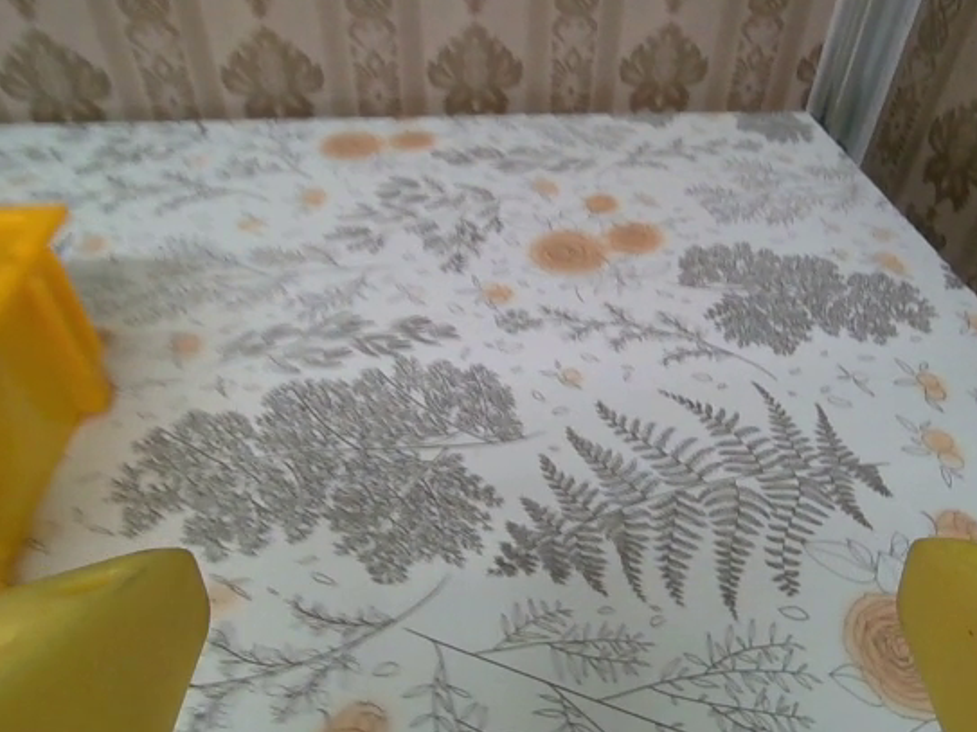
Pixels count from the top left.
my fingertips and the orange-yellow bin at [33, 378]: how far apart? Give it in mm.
237
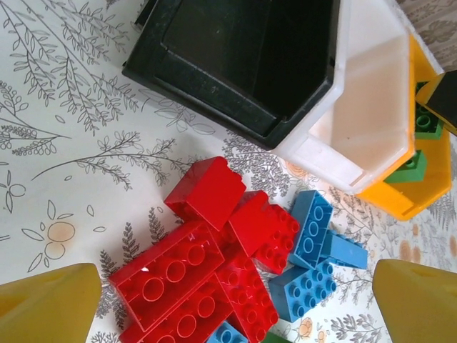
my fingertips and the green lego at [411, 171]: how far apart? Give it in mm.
283
